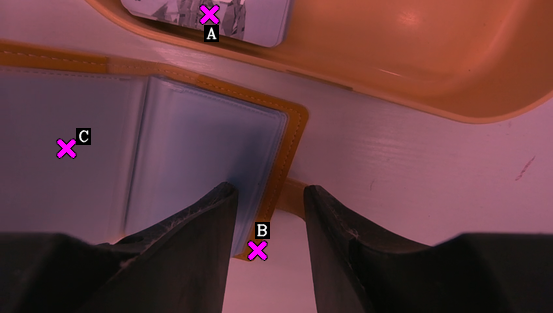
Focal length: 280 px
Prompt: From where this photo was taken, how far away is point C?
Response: Point C sits about 141 millimetres away.

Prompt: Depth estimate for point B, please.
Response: Maybe 181 millimetres.

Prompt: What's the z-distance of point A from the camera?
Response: Looks like 95 millimetres.

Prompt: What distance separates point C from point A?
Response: About 105 millimetres.

